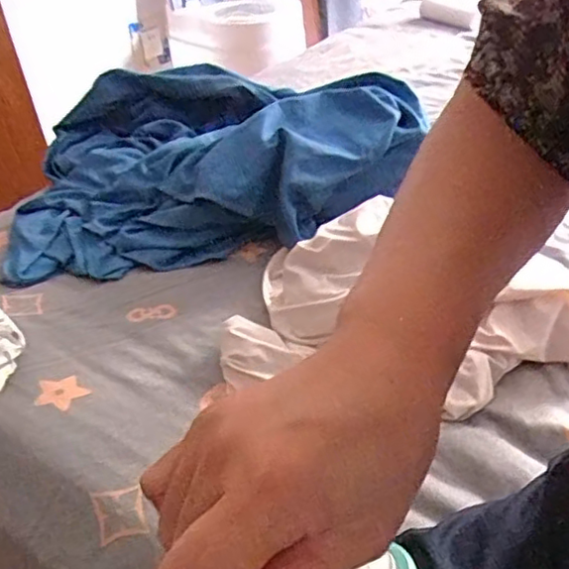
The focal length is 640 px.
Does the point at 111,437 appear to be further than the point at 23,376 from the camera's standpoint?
No

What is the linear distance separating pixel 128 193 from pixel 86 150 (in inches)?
7.18

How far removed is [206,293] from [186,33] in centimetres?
179.3

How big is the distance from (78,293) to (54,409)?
0.619 ft

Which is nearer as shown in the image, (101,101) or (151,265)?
(151,265)

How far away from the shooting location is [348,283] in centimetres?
63.7

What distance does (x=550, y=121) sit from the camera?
0.281 m

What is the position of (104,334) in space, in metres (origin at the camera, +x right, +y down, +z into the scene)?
(-0.194, 0.054, 0.688)

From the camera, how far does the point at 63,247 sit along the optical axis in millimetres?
803

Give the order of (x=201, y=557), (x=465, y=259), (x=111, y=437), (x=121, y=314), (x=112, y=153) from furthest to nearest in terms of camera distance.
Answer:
(x=112, y=153) → (x=121, y=314) → (x=111, y=437) → (x=465, y=259) → (x=201, y=557)

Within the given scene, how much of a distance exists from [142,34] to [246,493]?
236.1cm

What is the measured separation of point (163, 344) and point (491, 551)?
1.359 feet

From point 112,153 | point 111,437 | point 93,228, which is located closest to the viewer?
point 111,437

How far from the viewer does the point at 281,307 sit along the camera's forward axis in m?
0.654

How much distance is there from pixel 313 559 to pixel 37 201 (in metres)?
0.797

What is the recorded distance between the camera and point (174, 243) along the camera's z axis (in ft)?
2.561

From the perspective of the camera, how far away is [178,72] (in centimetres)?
98.4

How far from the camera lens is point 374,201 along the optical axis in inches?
26.64

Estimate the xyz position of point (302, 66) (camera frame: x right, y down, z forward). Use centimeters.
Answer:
(3.6, -43.0, 127.8)

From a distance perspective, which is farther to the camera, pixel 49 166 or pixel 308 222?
pixel 49 166

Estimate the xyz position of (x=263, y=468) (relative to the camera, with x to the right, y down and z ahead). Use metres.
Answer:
(-0.006, 0.055, 0.189)

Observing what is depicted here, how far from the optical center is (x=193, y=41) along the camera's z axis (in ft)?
7.500

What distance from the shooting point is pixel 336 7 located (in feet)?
7.104
